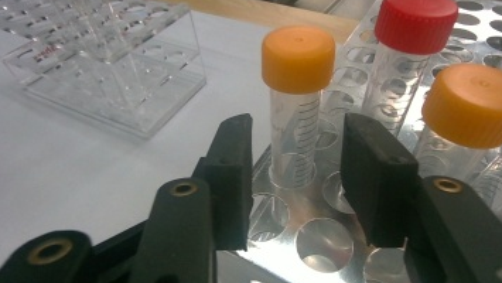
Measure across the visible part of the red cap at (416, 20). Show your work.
True size ~ 1.9 cm
Opposite edges: (381, 11), (450, 30)
Size in pixels = sqrt((450 - 381)**2 + (30 - 11)**2) = 72 px
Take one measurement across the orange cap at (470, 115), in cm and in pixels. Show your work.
True size ~ 2.1 cm
Opposite edges: (457, 144), (494, 69)
Size in pixels = sqrt((494 - 457)**2 + (144 - 69)**2) = 84 px
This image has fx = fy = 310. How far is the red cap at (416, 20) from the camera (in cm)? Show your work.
Depth = focal length * true size / size in pixels = 310 * 1.9 / 72 = 8.2 cm
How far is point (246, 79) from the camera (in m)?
0.288
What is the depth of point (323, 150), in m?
0.130
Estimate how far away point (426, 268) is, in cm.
6.6
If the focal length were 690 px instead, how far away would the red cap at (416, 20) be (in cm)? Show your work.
Depth = focal length * true size / size in pixels = 690 * 1.9 / 72 = 18.2 cm
